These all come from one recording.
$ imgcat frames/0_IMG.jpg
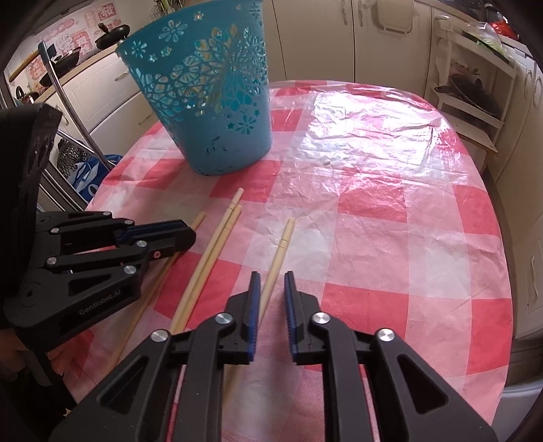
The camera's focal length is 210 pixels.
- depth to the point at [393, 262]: 12.3 cm
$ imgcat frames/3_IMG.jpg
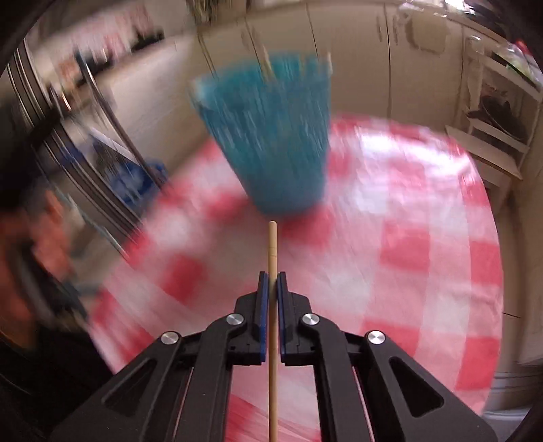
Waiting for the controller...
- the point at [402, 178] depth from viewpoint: 23.5 cm
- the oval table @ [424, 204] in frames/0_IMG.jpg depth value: 14.0 cm
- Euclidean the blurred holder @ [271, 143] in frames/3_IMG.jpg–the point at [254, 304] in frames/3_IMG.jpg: 12.1 cm
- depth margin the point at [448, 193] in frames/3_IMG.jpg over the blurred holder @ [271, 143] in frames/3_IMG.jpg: 4.4 cm
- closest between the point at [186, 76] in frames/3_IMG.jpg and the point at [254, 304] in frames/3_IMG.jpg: the point at [254, 304] in frames/3_IMG.jpg
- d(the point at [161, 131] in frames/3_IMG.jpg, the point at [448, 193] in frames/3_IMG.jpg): 129.3 cm
